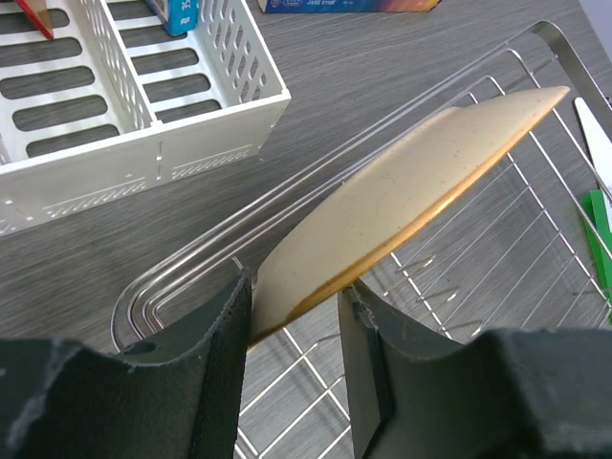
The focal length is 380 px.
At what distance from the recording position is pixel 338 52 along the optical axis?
361 mm

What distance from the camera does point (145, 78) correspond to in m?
0.281

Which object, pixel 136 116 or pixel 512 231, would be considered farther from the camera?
pixel 512 231

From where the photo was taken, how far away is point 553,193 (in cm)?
44.0

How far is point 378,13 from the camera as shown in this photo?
392mm

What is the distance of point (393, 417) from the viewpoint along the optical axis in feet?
0.217

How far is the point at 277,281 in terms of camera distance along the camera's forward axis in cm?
13.5

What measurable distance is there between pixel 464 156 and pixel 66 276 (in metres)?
0.245

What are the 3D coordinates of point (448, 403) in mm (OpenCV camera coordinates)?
(18, 22, 48)

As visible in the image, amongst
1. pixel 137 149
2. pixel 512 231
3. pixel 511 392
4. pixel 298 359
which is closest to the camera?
pixel 511 392

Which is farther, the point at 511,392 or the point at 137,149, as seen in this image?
the point at 137,149

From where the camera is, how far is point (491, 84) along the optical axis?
0.438 metres

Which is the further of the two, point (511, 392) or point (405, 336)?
point (405, 336)

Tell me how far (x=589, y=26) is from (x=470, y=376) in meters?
0.718

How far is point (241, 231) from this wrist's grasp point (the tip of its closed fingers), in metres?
0.149

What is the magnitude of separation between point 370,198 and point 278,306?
47 millimetres

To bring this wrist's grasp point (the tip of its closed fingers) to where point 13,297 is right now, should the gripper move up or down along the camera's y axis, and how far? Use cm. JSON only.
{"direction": "down", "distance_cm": 2.2}

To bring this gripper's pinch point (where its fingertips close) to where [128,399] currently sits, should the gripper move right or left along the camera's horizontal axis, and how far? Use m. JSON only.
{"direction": "left", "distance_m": 0.018}

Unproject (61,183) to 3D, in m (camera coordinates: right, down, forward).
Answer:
(-0.131, -0.026, 0.199)

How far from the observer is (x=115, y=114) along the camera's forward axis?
26.8 cm

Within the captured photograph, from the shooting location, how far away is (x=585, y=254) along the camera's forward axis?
439mm

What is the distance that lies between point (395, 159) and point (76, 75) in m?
0.254

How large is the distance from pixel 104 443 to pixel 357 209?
9.2cm

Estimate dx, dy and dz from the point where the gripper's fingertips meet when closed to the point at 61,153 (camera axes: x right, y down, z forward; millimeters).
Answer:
(-113, -55, 26)

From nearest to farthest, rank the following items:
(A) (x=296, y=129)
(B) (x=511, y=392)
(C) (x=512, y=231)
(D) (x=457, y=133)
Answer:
(B) (x=511, y=392) → (D) (x=457, y=133) → (A) (x=296, y=129) → (C) (x=512, y=231)

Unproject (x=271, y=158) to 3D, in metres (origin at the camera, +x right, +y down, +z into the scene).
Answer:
(-0.030, -0.061, 0.312)

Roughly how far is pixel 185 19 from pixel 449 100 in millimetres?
275
